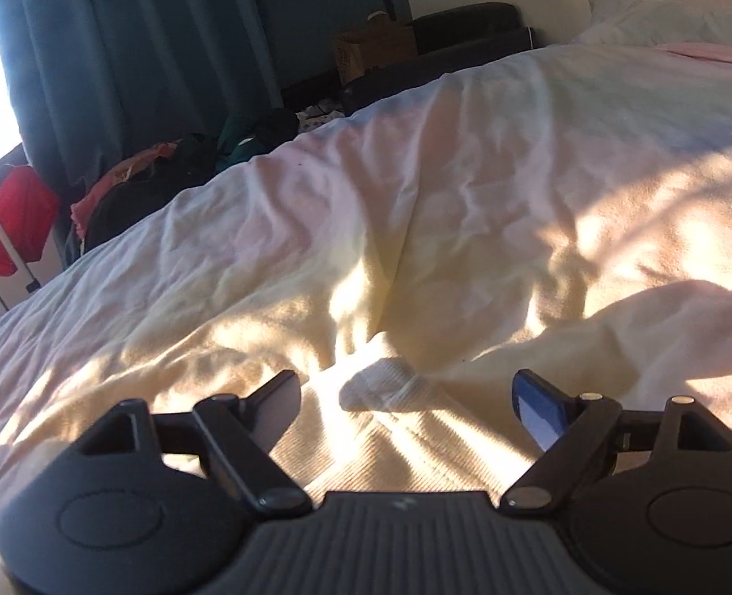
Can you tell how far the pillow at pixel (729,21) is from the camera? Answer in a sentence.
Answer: Relative to the camera, the pillow at pixel (729,21) sits at a depth of 384 millimetres.
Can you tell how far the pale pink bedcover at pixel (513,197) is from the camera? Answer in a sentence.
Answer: Relative to the camera, the pale pink bedcover at pixel (513,197) sits at a depth of 291 millimetres.
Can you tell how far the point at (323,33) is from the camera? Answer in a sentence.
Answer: Relative to the camera, the point at (323,33) sits at a depth of 1379 millimetres.
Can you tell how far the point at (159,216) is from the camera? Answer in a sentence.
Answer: Relative to the camera, the point at (159,216) sits at a depth of 462 millimetres.
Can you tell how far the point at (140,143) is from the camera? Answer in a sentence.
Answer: Relative to the camera, the point at (140,143) sits at a depth of 1261 millimetres.
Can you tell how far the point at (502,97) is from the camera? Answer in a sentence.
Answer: Relative to the camera, the point at (502,97) sits at a depth of 441 millimetres.
